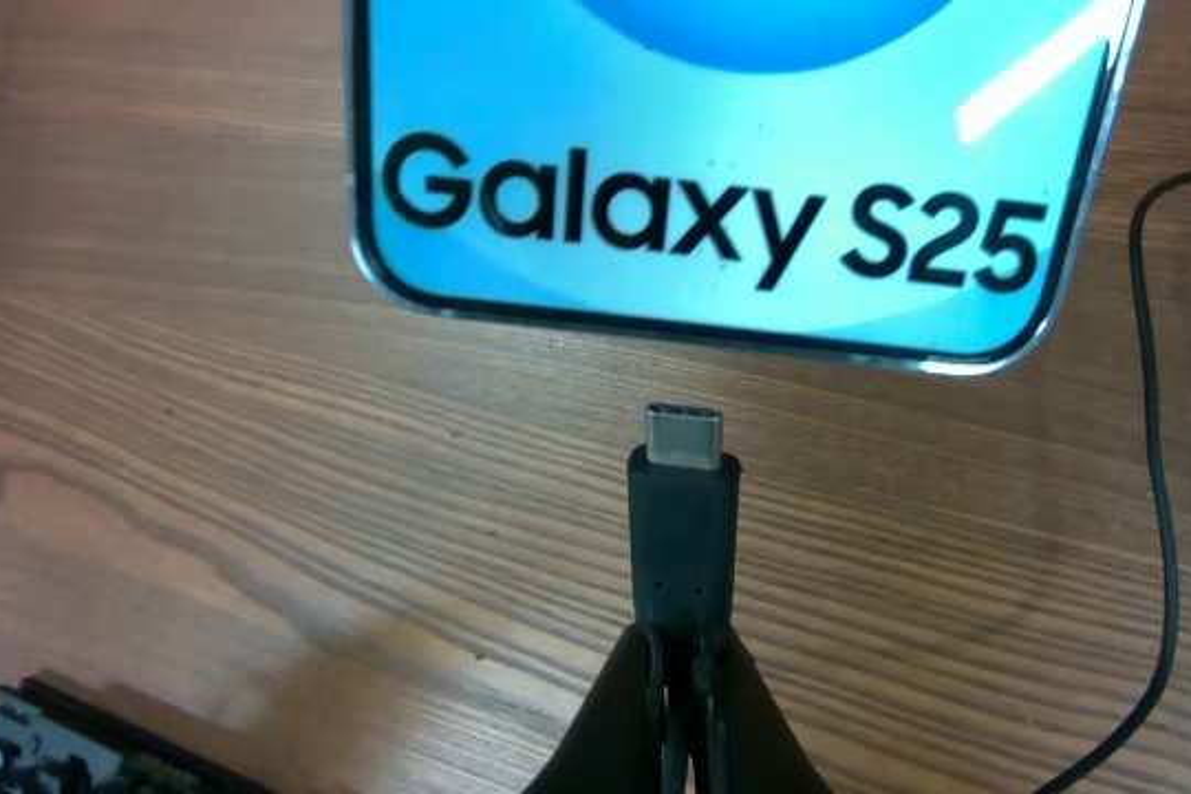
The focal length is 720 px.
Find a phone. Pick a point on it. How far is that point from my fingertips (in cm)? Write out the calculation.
Where the fingertips would meet: pixel (679, 657), depth ≈ 9.5 cm
Phone: pixel (768, 175), depth ≈ 6.8 cm
Ahead = object depth - fingertip depth = 6.8 - 9.5 = -2.7 cm
Right of the fingertips ≈ 0.9 cm
Down from the fingertips ≈ -5.6 cm
Straight-line distance = √(ahead² + right² + down²) = √((-2.7)² + 0.9² + (-5.6)²) = 6.3 cm
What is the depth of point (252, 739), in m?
0.389
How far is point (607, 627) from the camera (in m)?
0.333
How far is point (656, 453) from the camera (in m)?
0.086
